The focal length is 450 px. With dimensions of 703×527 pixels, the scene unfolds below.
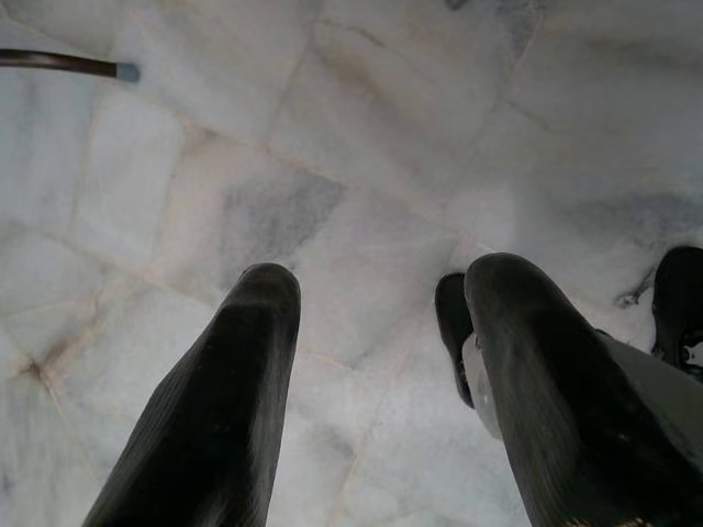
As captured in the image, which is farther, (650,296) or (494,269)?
(650,296)

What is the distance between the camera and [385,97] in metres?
0.637

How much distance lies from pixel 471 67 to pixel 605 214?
272mm

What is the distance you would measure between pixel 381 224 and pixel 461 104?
0.200m

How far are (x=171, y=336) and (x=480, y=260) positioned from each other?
2.256 feet

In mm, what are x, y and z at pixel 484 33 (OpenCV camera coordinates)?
(179, -315, 616)

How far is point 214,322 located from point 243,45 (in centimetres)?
68.9

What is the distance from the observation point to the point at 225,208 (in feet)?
2.231

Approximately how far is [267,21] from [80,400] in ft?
2.190

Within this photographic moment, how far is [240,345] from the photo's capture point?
0.224 feet

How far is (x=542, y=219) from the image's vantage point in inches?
24.27

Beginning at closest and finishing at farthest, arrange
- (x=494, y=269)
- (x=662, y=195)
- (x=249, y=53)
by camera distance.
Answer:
(x=494, y=269)
(x=662, y=195)
(x=249, y=53)

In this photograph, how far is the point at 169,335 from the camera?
0.705m

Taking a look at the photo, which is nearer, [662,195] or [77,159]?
[662,195]

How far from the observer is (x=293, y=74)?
0.653 metres

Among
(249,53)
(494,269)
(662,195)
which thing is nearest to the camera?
(494,269)

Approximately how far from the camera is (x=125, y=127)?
2.289 ft

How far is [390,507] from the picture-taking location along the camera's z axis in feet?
2.212

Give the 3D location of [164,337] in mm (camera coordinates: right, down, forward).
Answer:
(-300, 118, 706)

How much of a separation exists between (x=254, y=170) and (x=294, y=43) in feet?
0.633

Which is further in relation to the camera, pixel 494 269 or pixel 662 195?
pixel 662 195

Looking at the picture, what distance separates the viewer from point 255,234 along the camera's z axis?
0.675 metres

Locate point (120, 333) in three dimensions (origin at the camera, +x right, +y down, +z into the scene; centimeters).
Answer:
(-37.7, 11.3, 71.9)
